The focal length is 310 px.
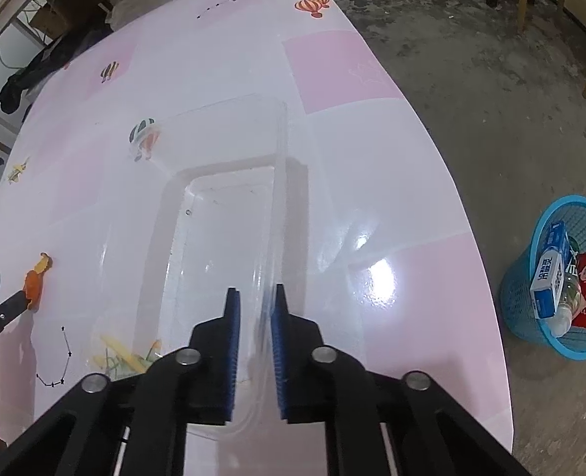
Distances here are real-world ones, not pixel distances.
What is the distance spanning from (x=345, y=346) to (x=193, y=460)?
0.11m

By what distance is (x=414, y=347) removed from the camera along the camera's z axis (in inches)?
5.13

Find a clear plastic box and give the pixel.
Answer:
(226,213)

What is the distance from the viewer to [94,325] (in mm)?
187

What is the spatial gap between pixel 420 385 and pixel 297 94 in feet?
0.65

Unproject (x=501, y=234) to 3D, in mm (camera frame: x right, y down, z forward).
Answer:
(452, -1, 549)

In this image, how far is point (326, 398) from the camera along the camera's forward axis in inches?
2.70

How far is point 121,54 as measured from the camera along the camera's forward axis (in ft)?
1.12

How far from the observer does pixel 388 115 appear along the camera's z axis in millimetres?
179

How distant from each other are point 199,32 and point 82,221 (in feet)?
0.81

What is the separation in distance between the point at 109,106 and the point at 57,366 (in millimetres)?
290

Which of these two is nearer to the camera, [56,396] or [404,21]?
[56,396]

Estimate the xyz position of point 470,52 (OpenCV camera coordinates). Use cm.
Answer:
(58.5, -56.4, 71.5)

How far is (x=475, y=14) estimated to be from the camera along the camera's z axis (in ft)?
2.48

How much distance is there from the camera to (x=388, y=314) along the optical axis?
0.14 metres

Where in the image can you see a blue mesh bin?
(565,288)

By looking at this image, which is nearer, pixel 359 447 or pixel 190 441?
pixel 359 447

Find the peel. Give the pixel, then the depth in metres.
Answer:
[35,280], 0.215 metres

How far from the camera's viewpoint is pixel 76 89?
0.36 metres

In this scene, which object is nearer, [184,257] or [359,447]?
[359,447]
